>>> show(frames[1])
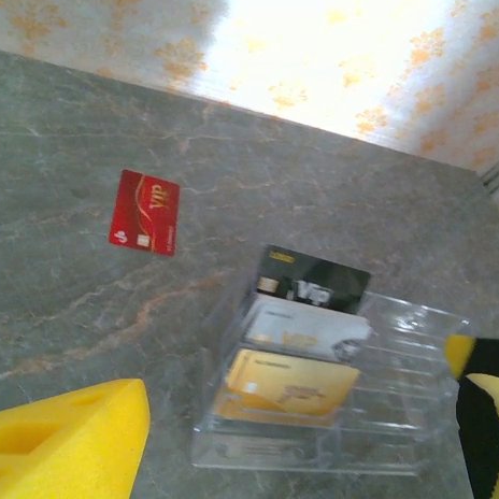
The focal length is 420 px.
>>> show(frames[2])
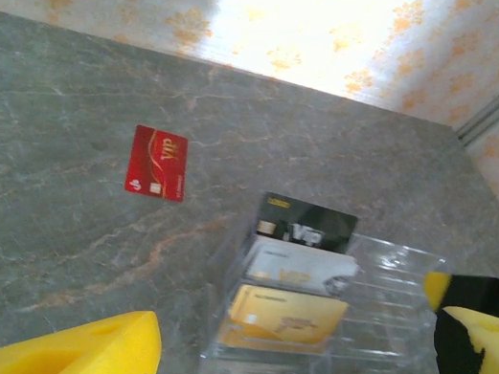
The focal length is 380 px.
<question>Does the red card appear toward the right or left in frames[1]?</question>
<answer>Left.</answer>
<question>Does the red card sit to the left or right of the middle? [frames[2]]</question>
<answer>Left.</answer>
